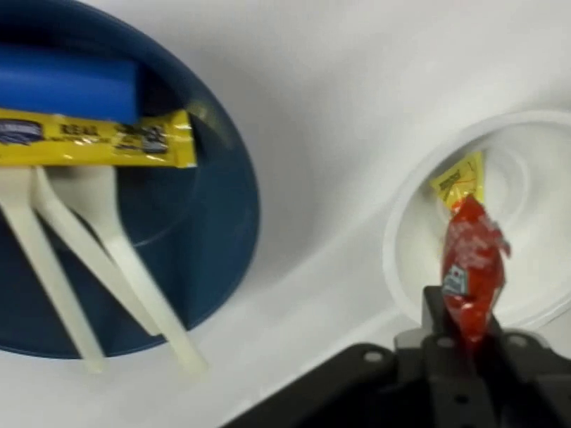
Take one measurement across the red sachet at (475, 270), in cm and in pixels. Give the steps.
Physical size ~ 2.0 cm
Opposite edges: (442, 265), (504, 276)
Apparent size = sqrt((504 - 442)**2 + (276 - 265)**2) = 63 px
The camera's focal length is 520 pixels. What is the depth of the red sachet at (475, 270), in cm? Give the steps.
Distance from the camera = focal length * physical size / apparent size = 520 * 2.0 / 63 = 16.5 cm
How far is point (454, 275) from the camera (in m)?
0.16
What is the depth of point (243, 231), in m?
0.27
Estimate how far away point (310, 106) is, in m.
0.29
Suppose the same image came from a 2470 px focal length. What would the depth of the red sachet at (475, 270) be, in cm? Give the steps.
Distance from the camera = focal length * physical size / apparent size = 2470 * 2.0 / 63 = 78.4 cm
